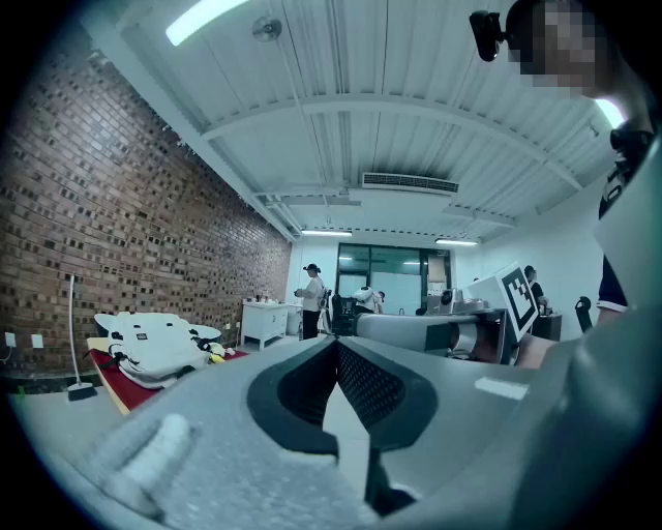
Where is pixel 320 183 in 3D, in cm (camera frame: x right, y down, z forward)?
(-21.6, -124.0, 240.3)

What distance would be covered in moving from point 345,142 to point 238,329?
10.540 feet

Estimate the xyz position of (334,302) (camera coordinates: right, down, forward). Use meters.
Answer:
(0.032, 1.092, 3.866)

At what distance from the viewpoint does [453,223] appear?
302.2 centimetres

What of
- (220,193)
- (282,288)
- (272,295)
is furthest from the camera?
(282,288)

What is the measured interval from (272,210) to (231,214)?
3.916 feet

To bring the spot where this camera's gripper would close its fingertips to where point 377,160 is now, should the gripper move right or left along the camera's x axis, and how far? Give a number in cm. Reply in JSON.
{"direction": "right", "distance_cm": 58.9}

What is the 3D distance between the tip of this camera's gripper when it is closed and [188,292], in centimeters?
214.1

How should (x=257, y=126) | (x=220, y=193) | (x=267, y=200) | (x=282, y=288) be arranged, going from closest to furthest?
(x=257, y=126), (x=220, y=193), (x=267, y=200), (x=282, y=288)

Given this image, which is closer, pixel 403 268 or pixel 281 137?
pixel 281 137

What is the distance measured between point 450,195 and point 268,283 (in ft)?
12.017

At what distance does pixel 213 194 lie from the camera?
1.659 metres

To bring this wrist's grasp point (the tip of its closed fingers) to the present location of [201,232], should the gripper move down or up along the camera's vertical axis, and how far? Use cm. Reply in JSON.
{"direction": "up", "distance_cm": 38.4}

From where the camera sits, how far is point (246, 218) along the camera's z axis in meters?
2.422

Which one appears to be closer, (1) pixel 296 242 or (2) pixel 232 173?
(2) pixel 232 173

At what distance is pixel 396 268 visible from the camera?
425.3 centimetres

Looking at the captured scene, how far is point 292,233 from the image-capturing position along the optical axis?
14.056 ft

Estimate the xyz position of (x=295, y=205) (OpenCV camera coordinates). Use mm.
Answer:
(-716, -1021, 2816)

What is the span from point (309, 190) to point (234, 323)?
8.032ft

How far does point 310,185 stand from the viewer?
2357mm

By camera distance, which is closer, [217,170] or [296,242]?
[217,170]

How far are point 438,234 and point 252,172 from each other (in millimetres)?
4463

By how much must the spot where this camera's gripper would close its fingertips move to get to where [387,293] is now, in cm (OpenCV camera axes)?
(146.6, 87.3, 398.5)

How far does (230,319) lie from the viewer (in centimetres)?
208.6

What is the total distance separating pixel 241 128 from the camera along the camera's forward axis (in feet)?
4.657

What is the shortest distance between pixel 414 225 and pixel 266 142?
134.58 inches

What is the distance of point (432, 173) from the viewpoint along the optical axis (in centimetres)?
189.6
